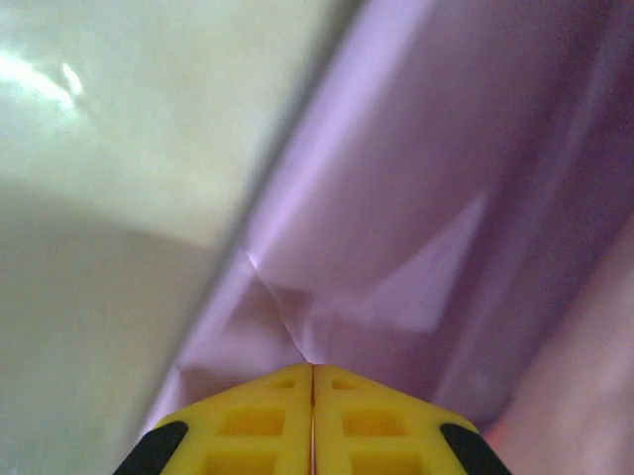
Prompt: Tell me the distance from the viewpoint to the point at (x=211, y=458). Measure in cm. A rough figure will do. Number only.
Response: 6

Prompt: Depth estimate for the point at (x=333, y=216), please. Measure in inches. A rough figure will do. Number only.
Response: 3

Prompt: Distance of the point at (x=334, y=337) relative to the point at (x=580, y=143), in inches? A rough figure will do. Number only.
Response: 3

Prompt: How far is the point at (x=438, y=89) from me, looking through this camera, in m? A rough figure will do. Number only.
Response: 0.09

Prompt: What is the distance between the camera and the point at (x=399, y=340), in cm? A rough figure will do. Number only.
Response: 12

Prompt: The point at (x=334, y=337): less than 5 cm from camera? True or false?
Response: false

